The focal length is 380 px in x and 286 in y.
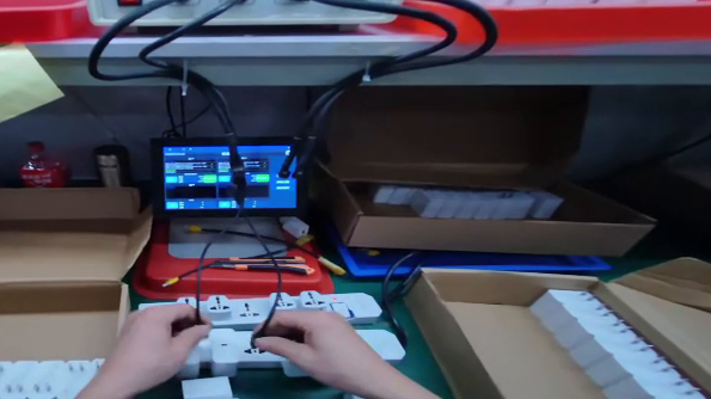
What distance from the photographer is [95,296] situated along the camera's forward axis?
50.4 cm

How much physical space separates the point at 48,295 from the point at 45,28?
1.632 ft

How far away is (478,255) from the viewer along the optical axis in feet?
2.681

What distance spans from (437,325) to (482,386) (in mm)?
112

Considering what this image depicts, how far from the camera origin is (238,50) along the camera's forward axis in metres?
0.390

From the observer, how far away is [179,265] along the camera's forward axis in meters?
0.596

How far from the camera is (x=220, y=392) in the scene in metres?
0.407

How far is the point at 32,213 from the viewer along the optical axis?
55.3 cm

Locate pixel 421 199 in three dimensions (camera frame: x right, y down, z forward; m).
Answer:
(0.115, 0.001, 0.885)

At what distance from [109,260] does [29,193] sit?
277 millimetres

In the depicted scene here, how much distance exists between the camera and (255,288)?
0.602 m

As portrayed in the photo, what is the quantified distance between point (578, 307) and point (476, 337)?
0.152 meters

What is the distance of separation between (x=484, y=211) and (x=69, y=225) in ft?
2.656

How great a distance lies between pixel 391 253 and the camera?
809 mm

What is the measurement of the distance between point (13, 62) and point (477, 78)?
1.556 ft

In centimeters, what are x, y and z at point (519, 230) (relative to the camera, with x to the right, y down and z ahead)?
(23.9, 6.9, 77.7)

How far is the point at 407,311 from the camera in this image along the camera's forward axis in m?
0.675

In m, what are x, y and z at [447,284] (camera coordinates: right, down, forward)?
(0.127, 0.174, 0.687)
